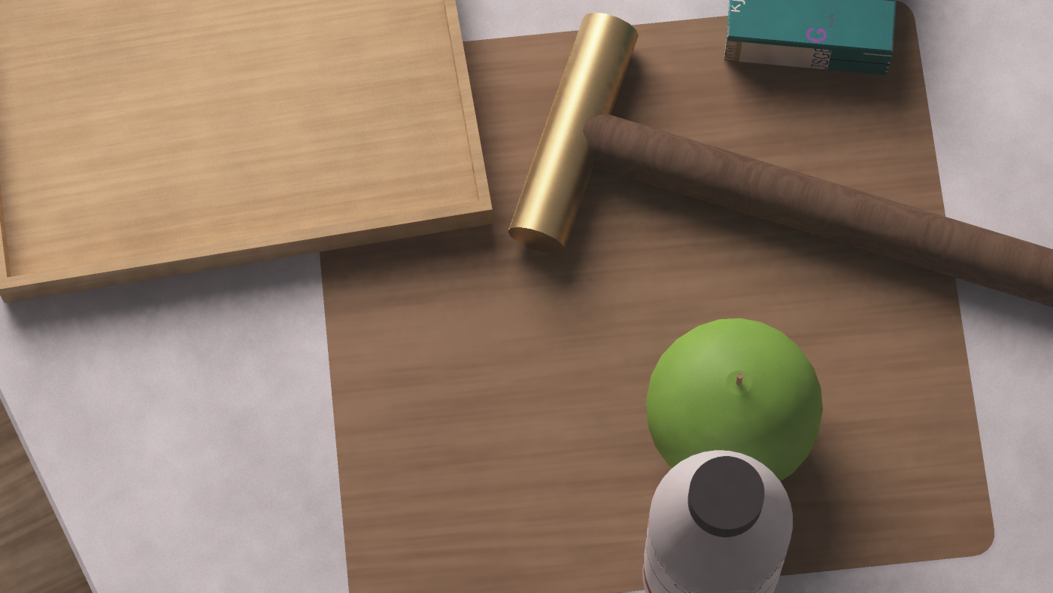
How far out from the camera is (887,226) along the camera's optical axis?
4.527 ft

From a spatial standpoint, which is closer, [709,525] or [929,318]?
[709,525]

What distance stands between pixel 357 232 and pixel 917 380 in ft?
0.853

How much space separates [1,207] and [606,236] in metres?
0.276

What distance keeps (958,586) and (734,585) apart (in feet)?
0.479

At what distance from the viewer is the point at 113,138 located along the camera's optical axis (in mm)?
1419

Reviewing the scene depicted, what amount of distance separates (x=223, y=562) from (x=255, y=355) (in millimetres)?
96

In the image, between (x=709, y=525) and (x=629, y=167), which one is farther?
(x=629, y=167)

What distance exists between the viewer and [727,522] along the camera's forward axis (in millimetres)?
1218

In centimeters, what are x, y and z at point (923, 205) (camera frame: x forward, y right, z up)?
(140.9, 18.1, 4.2)

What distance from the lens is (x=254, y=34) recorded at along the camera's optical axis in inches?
56.51

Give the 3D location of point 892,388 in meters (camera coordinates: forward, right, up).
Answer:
(1.382, 0.164, -0.041)

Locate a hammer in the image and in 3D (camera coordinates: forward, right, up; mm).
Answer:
[738, 183], at (1387, 95, 51)

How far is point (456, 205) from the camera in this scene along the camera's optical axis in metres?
1.390

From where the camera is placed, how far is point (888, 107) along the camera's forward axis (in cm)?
142.5

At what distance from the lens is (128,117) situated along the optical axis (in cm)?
142.2

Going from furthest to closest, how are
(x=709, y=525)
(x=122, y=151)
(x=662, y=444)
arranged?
(x=122, y=151), (x=662, y=444), (x=709, y=525)

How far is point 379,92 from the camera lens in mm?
1426
